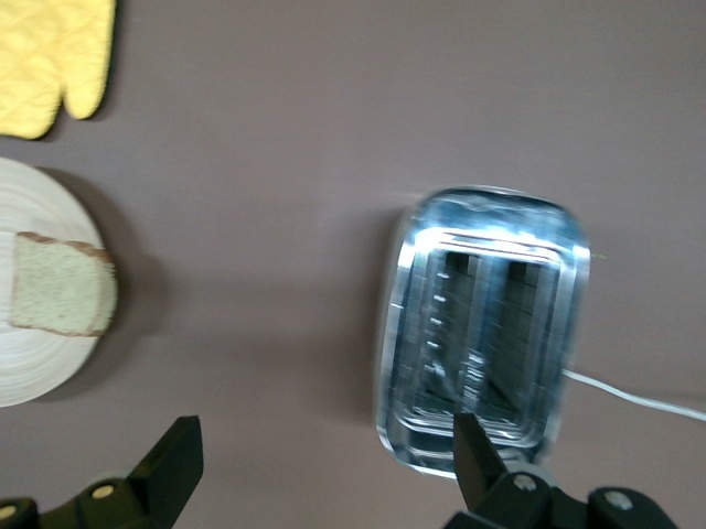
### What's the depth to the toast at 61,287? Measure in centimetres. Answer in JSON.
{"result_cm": 49.5}

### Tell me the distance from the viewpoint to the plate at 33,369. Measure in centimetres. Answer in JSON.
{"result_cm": 52.1}

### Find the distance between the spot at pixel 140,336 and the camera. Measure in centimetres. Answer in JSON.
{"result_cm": 54.8}

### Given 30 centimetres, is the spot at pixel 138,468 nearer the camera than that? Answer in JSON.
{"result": true}

